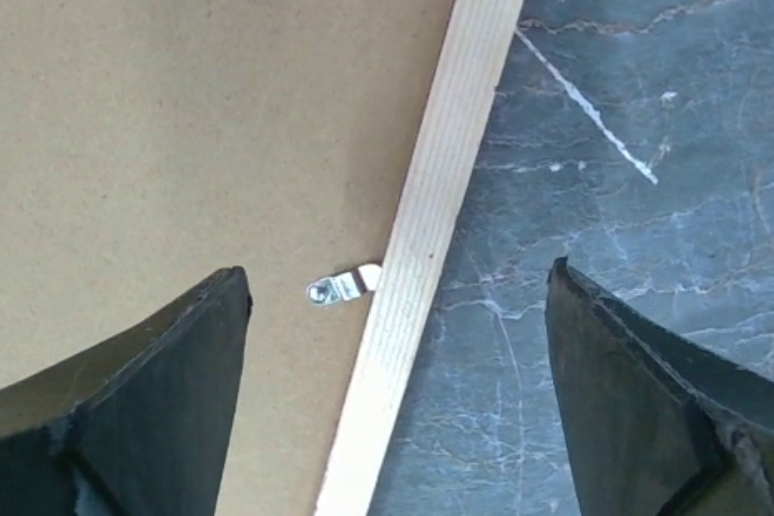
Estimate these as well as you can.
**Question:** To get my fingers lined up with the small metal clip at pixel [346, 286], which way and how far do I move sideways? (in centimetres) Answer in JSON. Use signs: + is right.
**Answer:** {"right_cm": -1.5}

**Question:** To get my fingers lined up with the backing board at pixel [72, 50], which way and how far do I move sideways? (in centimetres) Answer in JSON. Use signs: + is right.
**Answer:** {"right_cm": -8.8}

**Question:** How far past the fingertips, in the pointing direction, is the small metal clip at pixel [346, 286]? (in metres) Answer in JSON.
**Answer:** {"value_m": 0.032}

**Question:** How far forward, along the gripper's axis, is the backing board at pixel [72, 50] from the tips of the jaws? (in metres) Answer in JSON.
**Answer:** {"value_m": 0.073}

